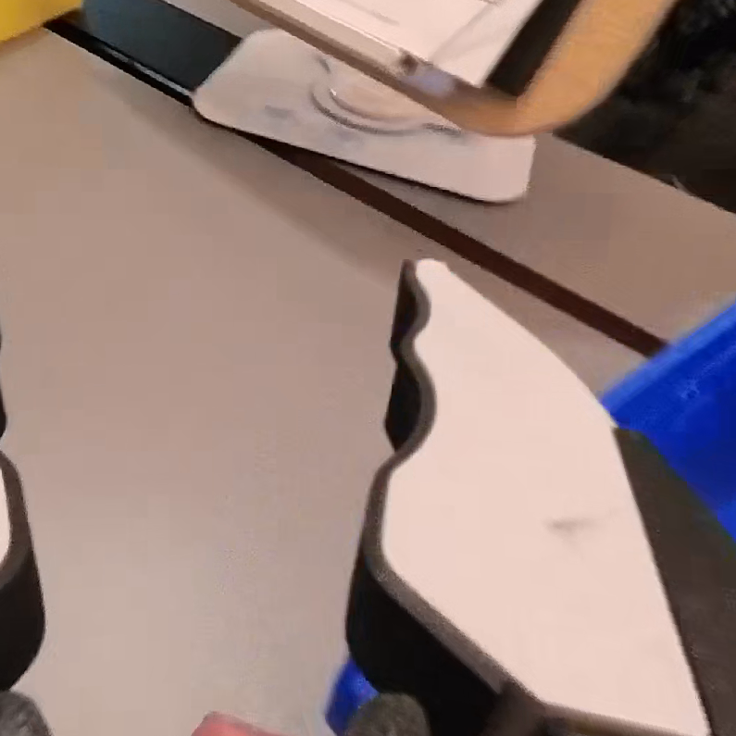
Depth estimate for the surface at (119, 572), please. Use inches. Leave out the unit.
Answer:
10.2
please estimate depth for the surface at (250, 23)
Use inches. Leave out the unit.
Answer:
23.6
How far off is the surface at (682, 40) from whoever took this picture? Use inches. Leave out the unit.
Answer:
95.0
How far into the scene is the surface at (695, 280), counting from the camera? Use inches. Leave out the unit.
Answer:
18.6
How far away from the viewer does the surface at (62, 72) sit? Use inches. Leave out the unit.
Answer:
18.9
